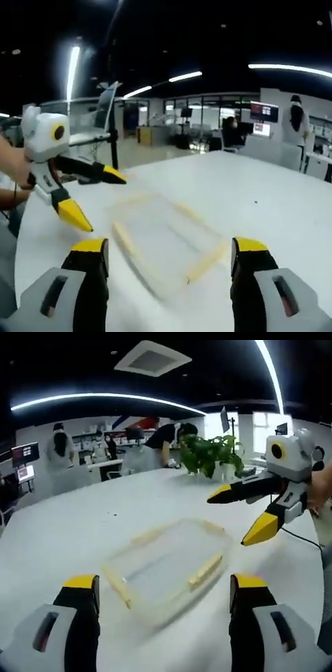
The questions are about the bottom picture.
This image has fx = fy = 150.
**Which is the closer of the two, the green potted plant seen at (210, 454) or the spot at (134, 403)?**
green potted plant seen at (210, 454)

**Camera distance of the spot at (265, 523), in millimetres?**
133

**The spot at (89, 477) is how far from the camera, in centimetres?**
97.5

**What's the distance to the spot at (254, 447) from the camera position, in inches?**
183.0

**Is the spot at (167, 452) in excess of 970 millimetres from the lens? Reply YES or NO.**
YES

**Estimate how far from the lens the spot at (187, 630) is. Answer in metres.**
0.136

